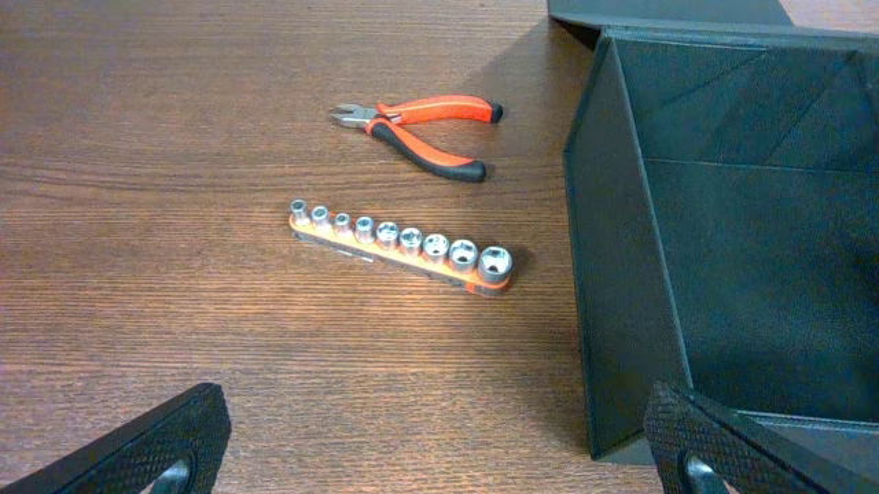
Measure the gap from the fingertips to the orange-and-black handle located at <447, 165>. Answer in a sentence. I estimate 18.7 centimeters.
